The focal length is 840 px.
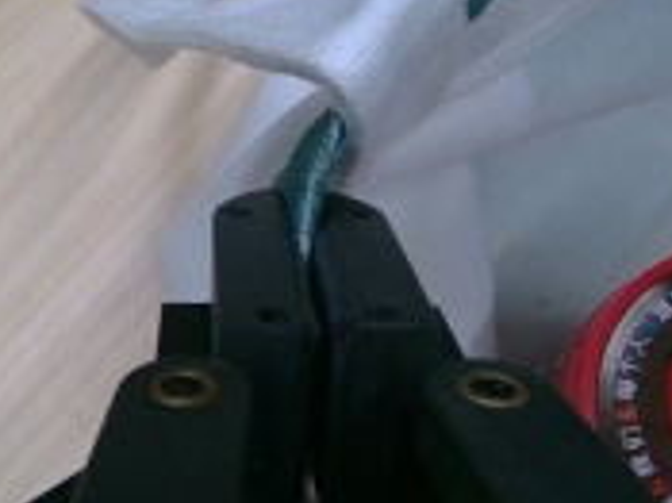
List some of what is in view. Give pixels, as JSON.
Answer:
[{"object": "folded white handle", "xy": [289, 1]}]

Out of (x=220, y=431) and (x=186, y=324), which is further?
(x=186, y=324)

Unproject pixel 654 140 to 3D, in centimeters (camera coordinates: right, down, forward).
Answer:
(9.0, -3.2, 24.9)

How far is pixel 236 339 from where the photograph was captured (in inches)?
3.27

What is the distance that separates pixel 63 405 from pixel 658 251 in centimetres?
16.9

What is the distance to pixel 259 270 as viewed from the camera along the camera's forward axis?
0.307ft

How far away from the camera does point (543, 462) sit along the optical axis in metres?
0.067

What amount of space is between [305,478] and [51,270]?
172 mm

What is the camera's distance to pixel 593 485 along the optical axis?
0.064m

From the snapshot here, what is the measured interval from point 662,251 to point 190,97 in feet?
0.471

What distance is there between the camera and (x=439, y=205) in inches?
9.26

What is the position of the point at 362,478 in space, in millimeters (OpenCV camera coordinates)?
(2, 23, 84)

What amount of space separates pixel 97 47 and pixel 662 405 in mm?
199

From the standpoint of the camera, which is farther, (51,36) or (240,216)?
(51,36)

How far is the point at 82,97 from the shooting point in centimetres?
25.8

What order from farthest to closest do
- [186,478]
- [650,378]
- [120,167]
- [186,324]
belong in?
[120,167]
[650,378]
[186,324]
[186,478]

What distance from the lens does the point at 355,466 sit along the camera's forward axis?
0.083 m

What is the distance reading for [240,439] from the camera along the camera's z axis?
0.068m
